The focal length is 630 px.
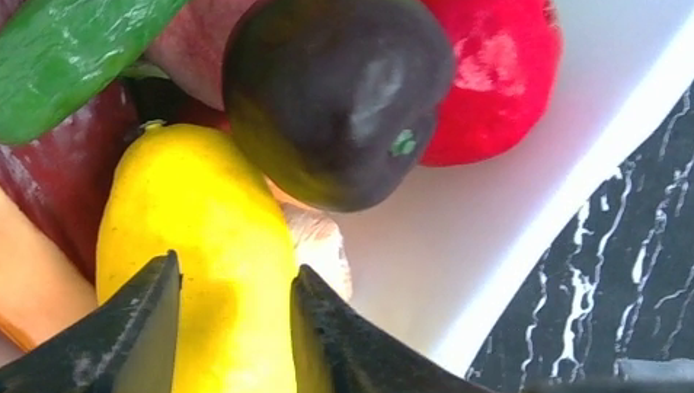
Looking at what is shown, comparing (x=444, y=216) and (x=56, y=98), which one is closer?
(x=56, y=98)

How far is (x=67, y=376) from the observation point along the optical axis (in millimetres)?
75

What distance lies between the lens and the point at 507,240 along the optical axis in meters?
0.210

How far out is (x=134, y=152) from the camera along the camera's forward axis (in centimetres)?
17.6

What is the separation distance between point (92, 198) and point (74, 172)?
1.0 centimetres

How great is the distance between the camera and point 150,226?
16.4 centimetres

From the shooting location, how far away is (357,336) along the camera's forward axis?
98 millimetres

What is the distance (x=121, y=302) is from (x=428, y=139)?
0.318ft

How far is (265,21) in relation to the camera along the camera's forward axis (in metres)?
0.162

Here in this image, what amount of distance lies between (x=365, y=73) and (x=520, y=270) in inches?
3.56

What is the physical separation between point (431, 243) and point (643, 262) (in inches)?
12.48

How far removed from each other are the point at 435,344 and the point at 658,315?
1.210 feet

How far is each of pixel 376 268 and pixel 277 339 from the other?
0.077 meters

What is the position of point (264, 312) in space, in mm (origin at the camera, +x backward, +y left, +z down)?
(-164, 22, 30)

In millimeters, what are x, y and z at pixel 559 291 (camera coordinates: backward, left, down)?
(-445, -138, 63)

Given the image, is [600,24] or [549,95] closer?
[549,95]

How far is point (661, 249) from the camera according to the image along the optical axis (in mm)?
494

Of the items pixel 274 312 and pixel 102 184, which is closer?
pixel 274 312

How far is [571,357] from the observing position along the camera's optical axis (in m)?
0.462

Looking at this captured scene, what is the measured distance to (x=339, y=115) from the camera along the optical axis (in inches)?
6.01

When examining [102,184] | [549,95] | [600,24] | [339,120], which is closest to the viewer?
[339,120]

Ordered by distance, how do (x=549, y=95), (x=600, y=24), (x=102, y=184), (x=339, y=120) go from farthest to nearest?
1. (x=600, y=24)
2. (x=549, y=95)
3. (x=102, y=184)
4. (x=339, y=120)

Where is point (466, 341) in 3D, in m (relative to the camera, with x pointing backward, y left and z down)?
(-0.201, -0.035, 0.044)
